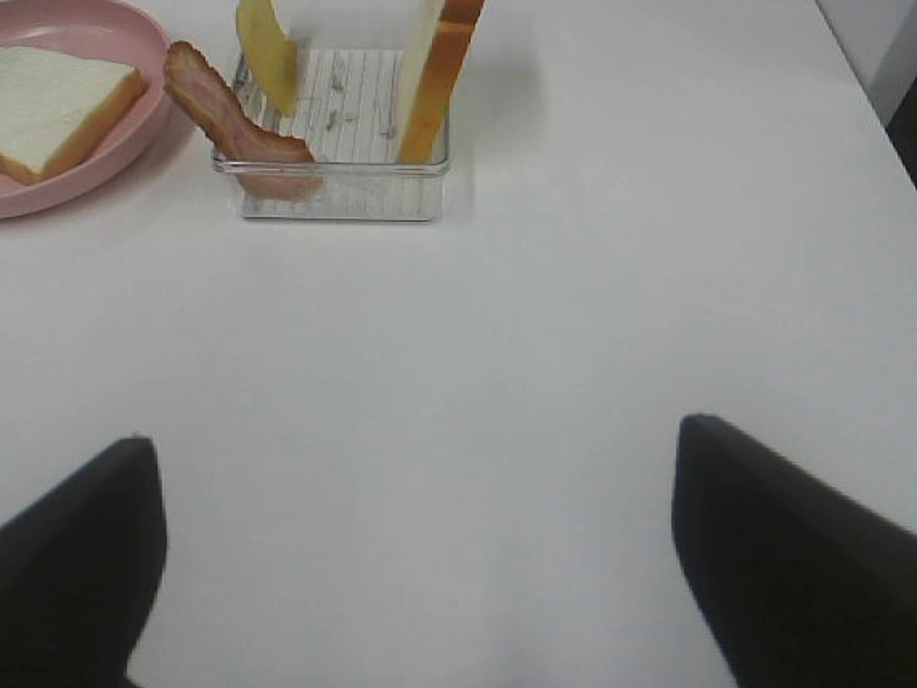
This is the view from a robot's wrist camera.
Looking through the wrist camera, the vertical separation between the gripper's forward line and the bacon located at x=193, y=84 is 1.3 cm up.
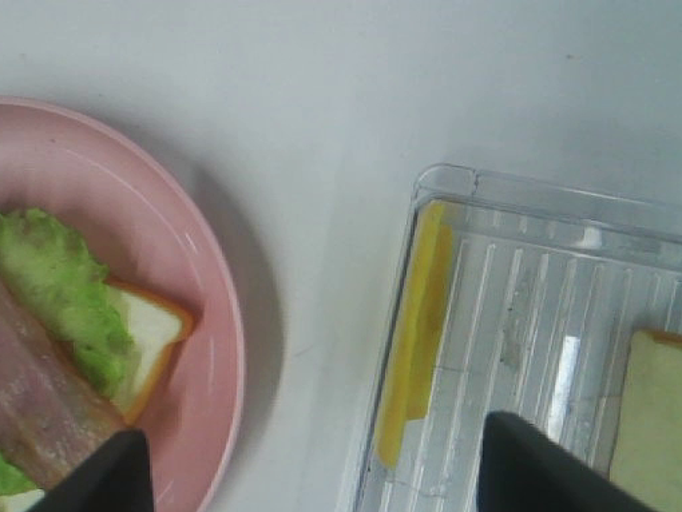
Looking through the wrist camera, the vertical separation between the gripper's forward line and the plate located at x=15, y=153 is 2.8 cm up.
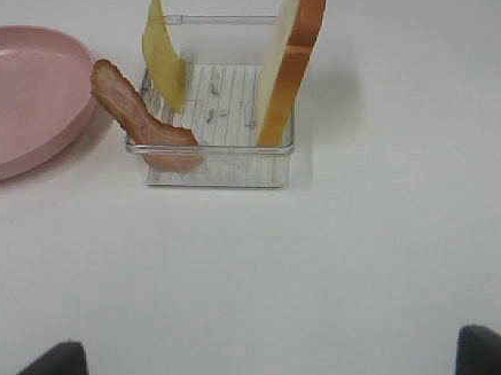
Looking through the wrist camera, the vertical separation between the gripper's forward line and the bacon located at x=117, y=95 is 0.8 cm up.
